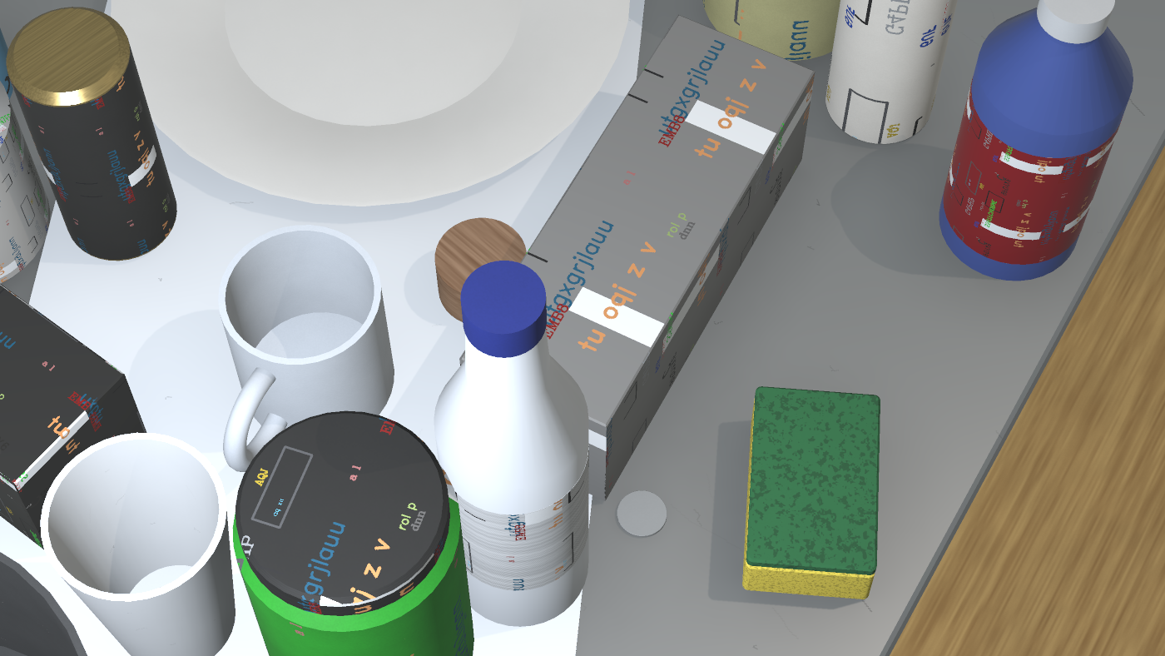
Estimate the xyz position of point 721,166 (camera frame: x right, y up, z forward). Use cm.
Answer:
(6.2, 7.3, 98.5)

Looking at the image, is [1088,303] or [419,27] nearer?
[419,27]

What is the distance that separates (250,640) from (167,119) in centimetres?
27.1

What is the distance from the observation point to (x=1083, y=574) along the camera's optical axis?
5.691 ft

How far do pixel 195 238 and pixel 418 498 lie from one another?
28.2cm

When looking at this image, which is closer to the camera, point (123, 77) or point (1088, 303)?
point (123, 77)

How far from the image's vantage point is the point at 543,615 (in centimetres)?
94.9

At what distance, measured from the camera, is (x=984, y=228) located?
1.015 m

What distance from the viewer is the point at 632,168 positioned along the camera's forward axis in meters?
0.984

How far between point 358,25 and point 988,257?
1.106 ft

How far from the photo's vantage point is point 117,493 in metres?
0.908

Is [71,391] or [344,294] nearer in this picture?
[71,391]

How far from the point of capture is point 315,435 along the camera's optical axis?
83.8 centimetres

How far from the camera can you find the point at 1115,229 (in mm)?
1059

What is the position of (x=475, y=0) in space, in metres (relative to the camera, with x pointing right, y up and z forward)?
(-0.055, 0.167, 1.120)

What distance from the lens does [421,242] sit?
1052 millimetres

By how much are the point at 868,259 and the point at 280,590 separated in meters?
0.368
